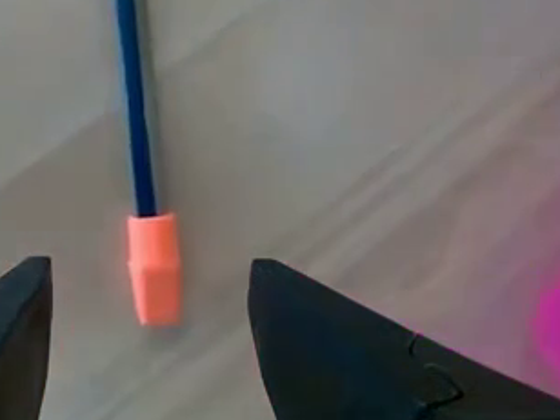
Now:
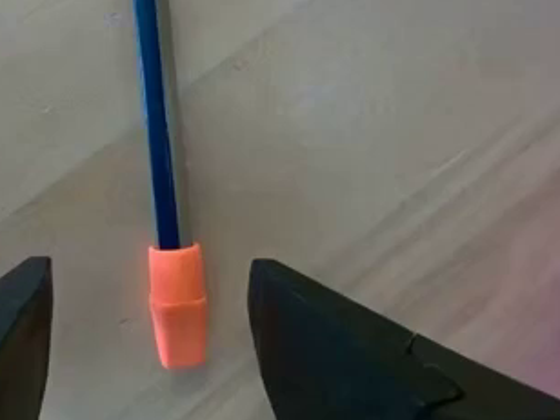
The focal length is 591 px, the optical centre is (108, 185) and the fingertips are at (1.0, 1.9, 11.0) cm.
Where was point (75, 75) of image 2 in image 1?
[61, 60]
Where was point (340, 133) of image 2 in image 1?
[302, 115]
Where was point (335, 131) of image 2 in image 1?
[297, 113]
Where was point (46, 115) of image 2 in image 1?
[35, 96]
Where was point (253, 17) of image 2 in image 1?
[223, 9]
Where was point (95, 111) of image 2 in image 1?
[80, 93]
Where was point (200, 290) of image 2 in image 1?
[176, 254]
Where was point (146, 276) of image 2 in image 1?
[126, 242]
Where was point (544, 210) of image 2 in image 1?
[487, 182]
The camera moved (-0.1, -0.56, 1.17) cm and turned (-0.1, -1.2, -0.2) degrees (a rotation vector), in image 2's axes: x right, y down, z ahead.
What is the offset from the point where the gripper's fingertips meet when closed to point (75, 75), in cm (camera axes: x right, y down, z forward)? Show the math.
Match in image 1: (61, 60)
Lens distortion: small
Without the rotation = (61, 60) rotated by (0.1, 1.2, 0.2) degrees = (74, 59)
Disparity in y = 59 − 75 = -16 px
Pixels from centre = 59 − 185 = -126 px
Depth = (focal length × move down − pixels from centre × move ahead) ÷ disparity = (591 × (-0.56) − (-126) × 1.17) ÷ (-16) = (-330.96 − (-147.42)) ÷ (-16) = -183.54 ÷ (-16) = 11.5 cm
Right of the camera = (x − centre x) × depth ÷ focal length = (75 − 108) × 11.5 ÷ 591 = -0.6 cm
Down from the camera = (y − centre y) × depth ÷ focal length = (75 − 185) × 11.5 ÷ 591 = -2.1 cm
Offset = (right, down, depth) − fingertips = (-0.6, -2.1, 11.5) − (1.0, 1.9, 11.0) = (-1.6, -4.0, 0.5) cm
Between the fingers? no
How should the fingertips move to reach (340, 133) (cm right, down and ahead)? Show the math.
Match in image 1: (302, 115)
Lens distortion: small
Without the rotation = (302, 115) rotated by (0.1, 1.2, 0.2) degrees = (316, 114)
Disparity in x = 316 − 340 = -24 px
Pixels from centre = 316 − 108 = 208 px
Depth = (focal length × move right − pixels from centre × move ahead) ÷ disparity = (591 × (-0.1) − 208 × 1.17) ÷ (-24) = (-59.1 − 243.36) ÷ (-24) = -302.46 ÷ (-24) = 12.6 cm
Right of the camera = (x − centre x) × depth ÷ focal length = (340 − 108) × 12.6 ÷ 591 = 4.9 cm
Down from the camera = (y − centre y) × depth ÷ focal length = (133 − 185) × 12.6 ÷ 591 = -1.1 cm
Offset = (right, down, depth) − fingertips = (4.9, -1.1, 12.6) − (1.0, 1.9, 11.0) = (3.9, -3.0, 1.6) cm
Between the fingers? no
